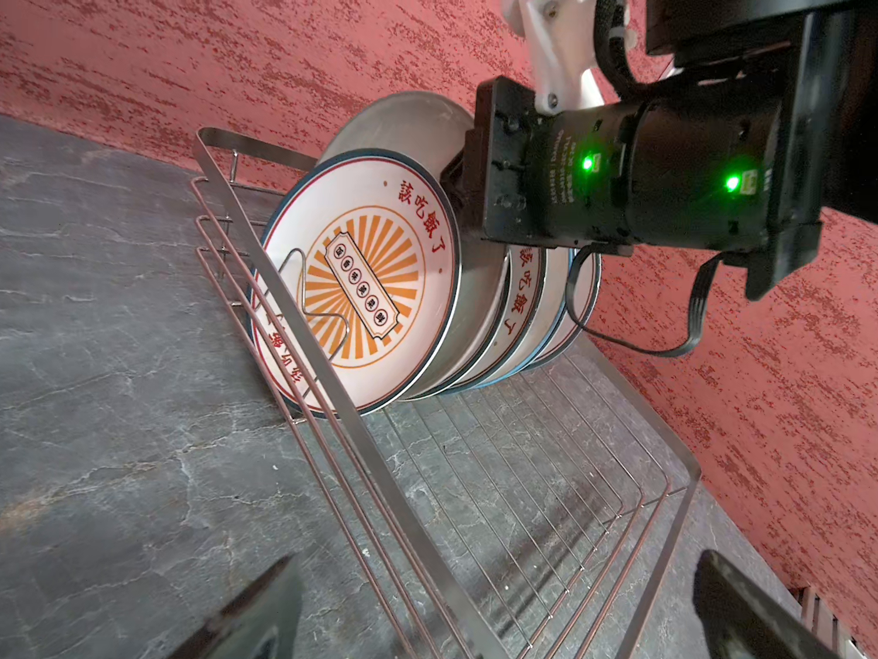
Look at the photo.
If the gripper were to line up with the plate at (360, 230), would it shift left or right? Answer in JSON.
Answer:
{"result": "left"}
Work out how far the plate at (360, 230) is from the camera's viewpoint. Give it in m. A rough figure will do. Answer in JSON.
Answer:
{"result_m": 0.29}
